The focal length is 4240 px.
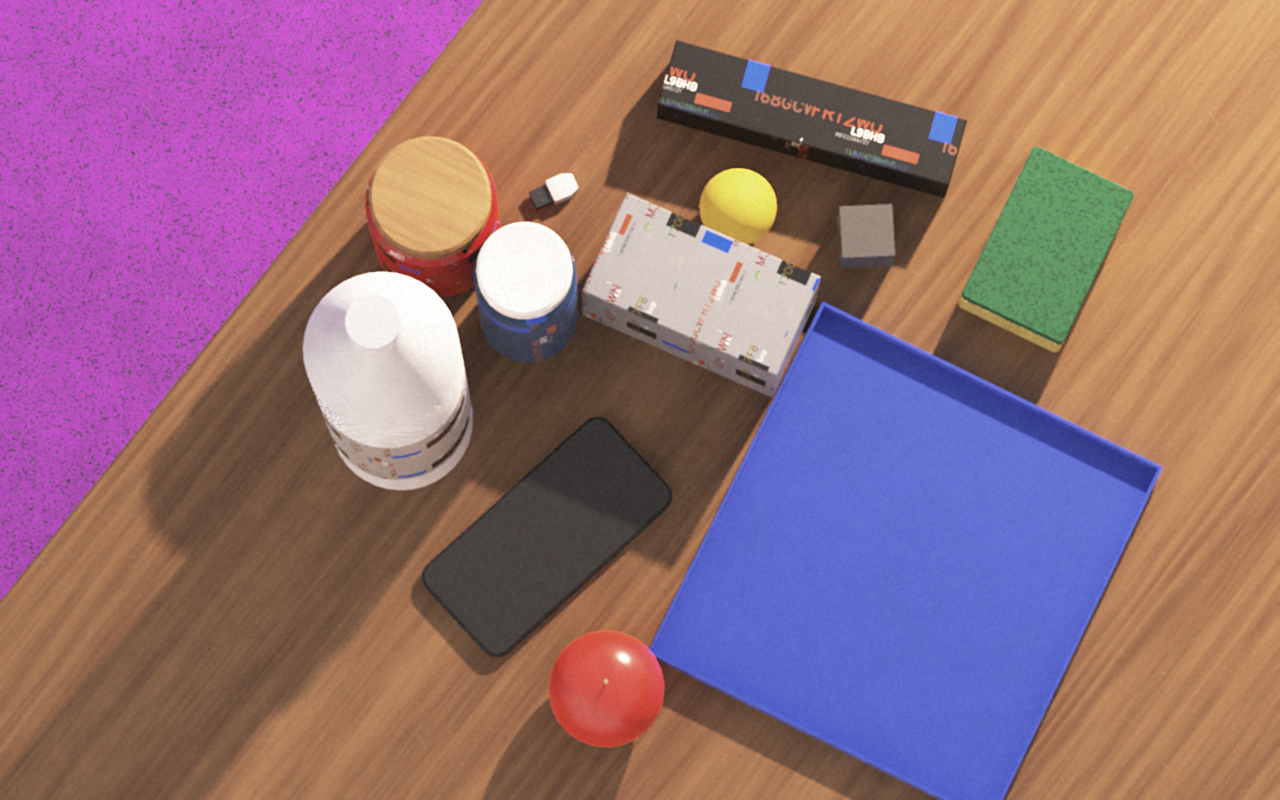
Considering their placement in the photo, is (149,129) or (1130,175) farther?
(149,129)

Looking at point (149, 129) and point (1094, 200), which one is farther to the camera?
point (149, 129)

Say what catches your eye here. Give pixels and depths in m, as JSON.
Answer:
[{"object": "ball", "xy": [738, 205], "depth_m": 2.602}, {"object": "plug", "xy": [554, 191], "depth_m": 2.641}]

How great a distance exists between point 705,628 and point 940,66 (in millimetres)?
386

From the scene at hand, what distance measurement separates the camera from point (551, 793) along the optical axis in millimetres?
2584

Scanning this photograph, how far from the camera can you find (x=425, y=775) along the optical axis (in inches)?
101.81

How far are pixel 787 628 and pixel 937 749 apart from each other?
0.385ft

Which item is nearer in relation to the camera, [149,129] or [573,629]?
[573,629]

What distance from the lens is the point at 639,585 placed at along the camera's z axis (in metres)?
2.61

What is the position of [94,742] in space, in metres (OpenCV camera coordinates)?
(-0.333, 0.209, 2.589)

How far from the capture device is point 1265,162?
265.7 centimetres

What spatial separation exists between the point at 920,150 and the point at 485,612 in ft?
1.28

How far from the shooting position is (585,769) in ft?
8.49

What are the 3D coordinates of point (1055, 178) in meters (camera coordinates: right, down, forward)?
(0.257, -0.137, 2.621)

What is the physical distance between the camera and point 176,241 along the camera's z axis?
333.0 cm

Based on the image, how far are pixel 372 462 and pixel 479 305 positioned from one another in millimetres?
114

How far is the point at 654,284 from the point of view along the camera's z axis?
100.99 inches

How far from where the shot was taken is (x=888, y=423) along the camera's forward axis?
262.3 cm
